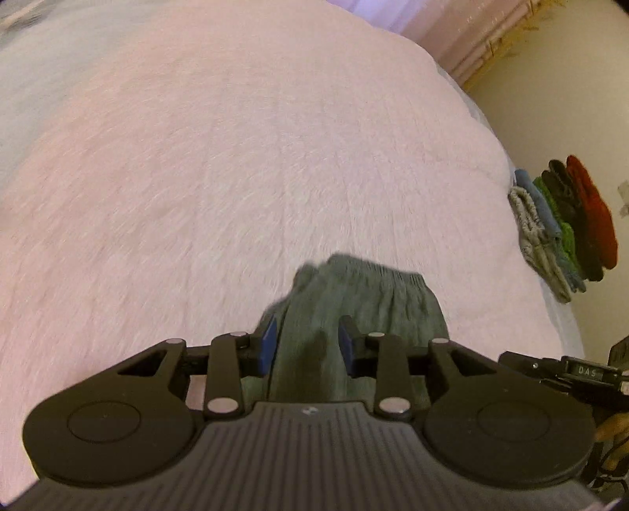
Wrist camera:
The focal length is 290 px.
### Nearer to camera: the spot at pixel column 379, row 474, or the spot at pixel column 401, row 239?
the spot at pixel column 379, row 474

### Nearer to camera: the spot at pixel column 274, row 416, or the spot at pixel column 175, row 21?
the spot at pixel column 274, row 416

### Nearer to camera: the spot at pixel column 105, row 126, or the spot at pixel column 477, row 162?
the spot at pixel column 105, row 126

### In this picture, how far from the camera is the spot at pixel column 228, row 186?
22.9 cm

